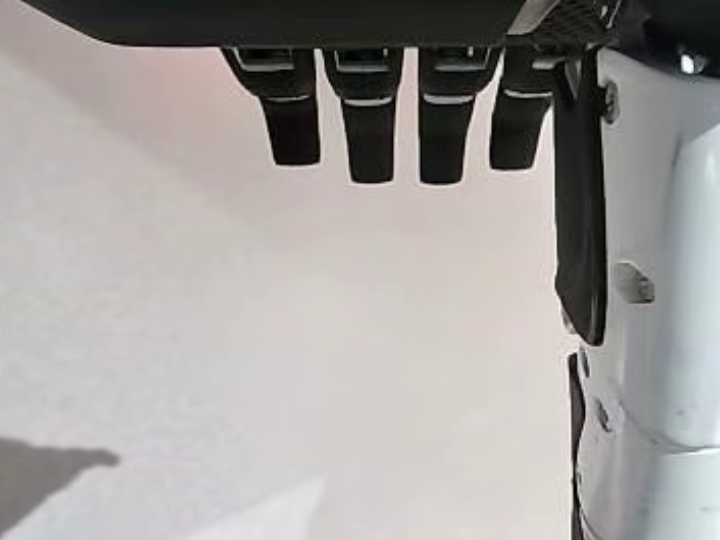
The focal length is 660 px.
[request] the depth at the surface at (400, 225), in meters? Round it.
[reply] About 1.10 meters.
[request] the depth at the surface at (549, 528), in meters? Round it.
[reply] About 0.95 meters.
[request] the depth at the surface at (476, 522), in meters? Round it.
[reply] About 0.88 meters.
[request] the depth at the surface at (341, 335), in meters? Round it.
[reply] About 0.91 meters.
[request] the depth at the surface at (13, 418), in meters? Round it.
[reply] About 0.64 meters.
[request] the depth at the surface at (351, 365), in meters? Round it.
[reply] About 0.89 meters.
